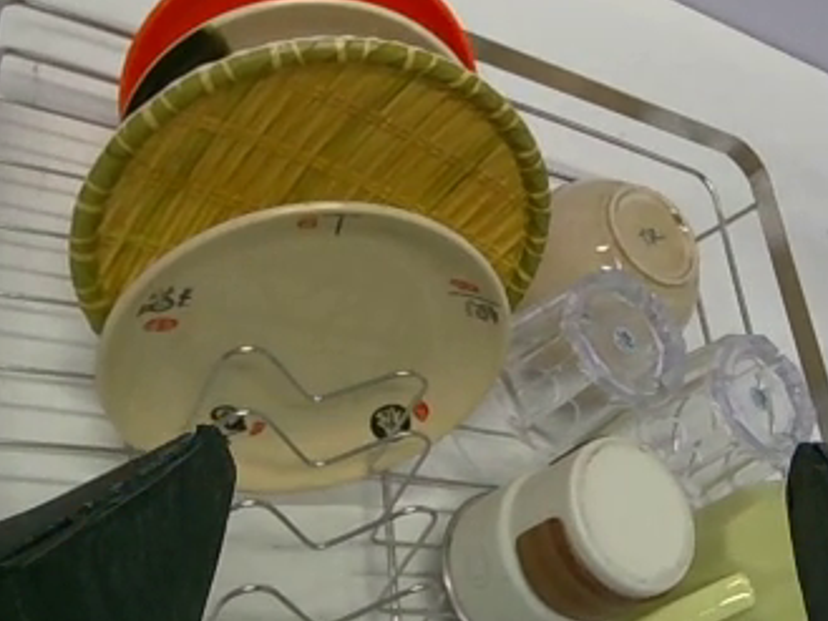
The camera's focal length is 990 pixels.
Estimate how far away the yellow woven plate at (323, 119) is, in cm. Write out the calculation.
Physical size: about 16.0 cm
Opposite edges: (81, 191), (541, 163)
Size in pixels = sqrt((541 - 81)^2 + (191 - 163)^2) = 461 px
Distance = focal length * physical size / size in pixels = 990 * 16.0 / 461 = 34.4 cm
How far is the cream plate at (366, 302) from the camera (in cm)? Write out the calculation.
Physical size: about 14.7 cm
Opposite edges: (99, 393), (503, 299)
Size in pixels = sqrt((503 - 99)^2 + (393 - 299)^2) = 415 px
Distance = focal length * physical size / size in pixels = 990 * 14.7 / 415 = 35.1 cm
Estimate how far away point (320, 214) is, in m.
0.319
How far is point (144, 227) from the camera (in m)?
0.345
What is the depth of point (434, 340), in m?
0.385
